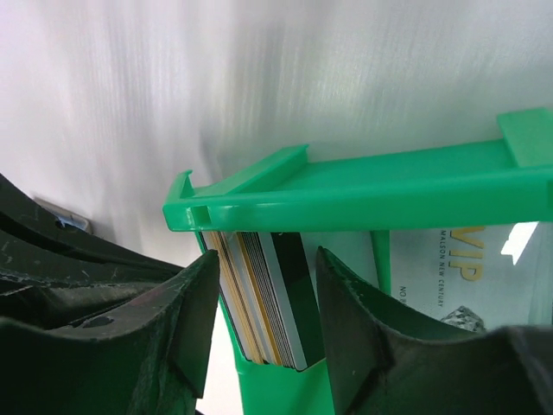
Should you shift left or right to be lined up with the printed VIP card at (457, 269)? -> right
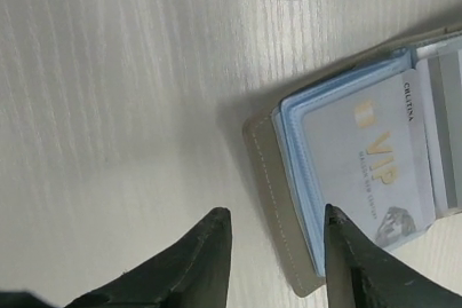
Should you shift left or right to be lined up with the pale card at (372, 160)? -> right
